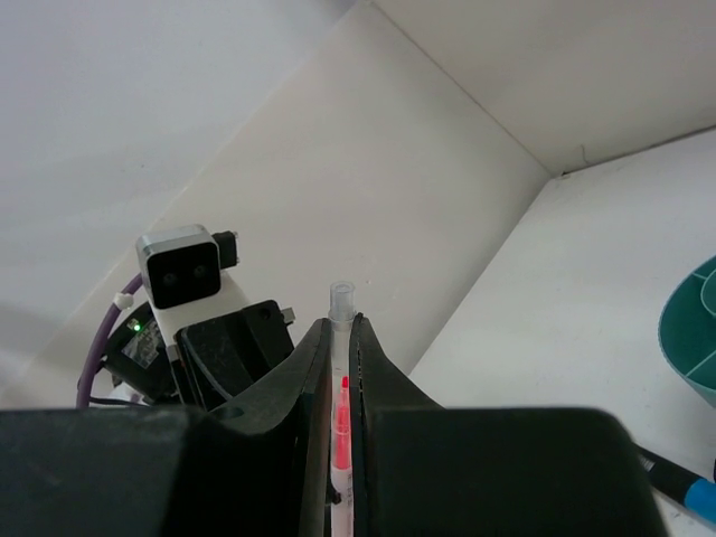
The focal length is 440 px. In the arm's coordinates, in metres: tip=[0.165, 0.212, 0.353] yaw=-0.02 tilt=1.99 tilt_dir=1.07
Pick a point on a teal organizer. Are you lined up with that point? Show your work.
Teal organizer: pixel (687, 324)
Where the gripper would land if it went straight down: below the picture
Offset right in the picture ≈ 0.129 m
Offset up in the picture ≈ 0.193 m
Picture right, in the arm's axes = (cos(yaw), sin(yaw)) = (cos(-0.02), sin(-0.02)) = (1.000, -0.020)
Picture up, in the arm's axes = (-sin(yaw), cos(yaw)) = (0.020, 1.000)
Move = offset right · picture right + offset up · picture up = 0.129 · (1.000, -0.020) + 0.193 · (0.020, 1.000) = (0.133, 0.190) m
Goal = tip + move = (0.165, 0.212) + (0.133, 0.190) = (0.298, 0.402) m
Length of the move = √(0.133² + 0.190²) = 0.232 m
Lined up (within 0.02 m)? 0.232 ≥ 0.02, so no
